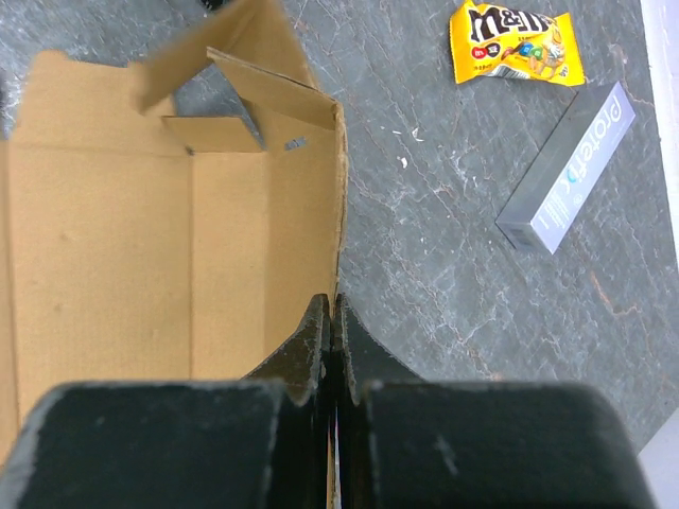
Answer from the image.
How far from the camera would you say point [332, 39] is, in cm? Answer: Roughly 28.4cm.
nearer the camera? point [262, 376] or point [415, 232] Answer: Point [262, 376].
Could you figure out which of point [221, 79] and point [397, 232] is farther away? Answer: Point [397, 232].
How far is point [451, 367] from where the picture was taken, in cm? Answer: Roughly 37.1cm.
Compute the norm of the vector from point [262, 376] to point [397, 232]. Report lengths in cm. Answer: Roughly 25.8cm.
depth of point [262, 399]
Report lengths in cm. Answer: Roughly 3.4cm.
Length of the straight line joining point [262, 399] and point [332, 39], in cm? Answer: Roughly 29.7cm.
